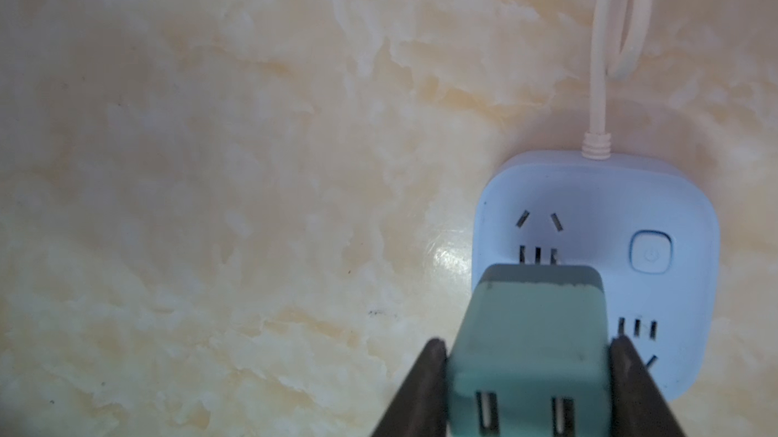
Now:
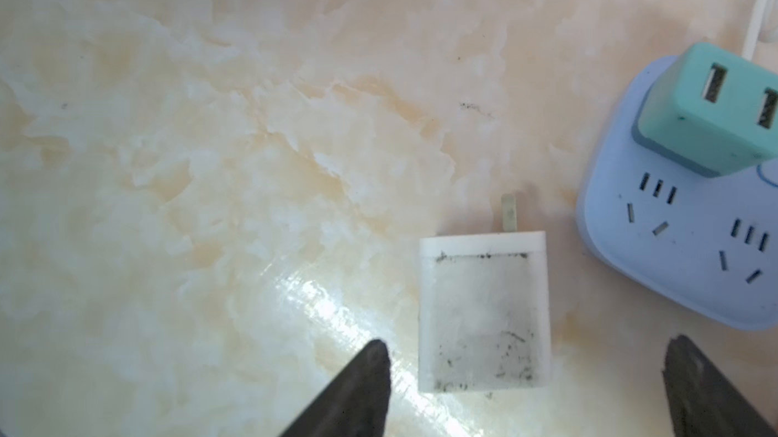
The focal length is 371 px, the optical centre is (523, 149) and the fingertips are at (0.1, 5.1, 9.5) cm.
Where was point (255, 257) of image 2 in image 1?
out of view
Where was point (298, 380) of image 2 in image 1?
out of view
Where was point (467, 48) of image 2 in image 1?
[353, 260]
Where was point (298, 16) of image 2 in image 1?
[206, 271]
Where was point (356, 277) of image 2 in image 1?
out of view
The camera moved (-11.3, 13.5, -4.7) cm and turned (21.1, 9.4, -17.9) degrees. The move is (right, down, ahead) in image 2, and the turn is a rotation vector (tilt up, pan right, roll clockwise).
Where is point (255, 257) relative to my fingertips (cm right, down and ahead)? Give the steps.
Same point in image 1: out of view, so can't triangulate
Depth by eye ≈ 17.8 cm
Right of the camera ≈ -12.9 cm
Down from the camera ≈ 4.8 cm
From the fingertips = (right, down, depth) − fingertips = (-12.9, 4.8, 17.8) − (0.1, 5.1, 9.5) = (-13.0, -0.3, 8.3) cm
Is that point where the fingertips would close? no
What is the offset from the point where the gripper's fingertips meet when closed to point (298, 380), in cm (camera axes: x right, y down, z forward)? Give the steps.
Same point in image 1: out of view, so can't triangulate
Depth by eye ≈ 17.0 cm
Right of the camera ≈ -10.3 cm
Down from the camera ≈ 9.9 cm
From the fingertips = (right, down, depth) − fingertips = (-10.3, 9.9, 17.0) − (0.1, 5.1, 9.5) = (-10.4, 4.8, 7.5) cm
Is that point where the fingertips would close? no
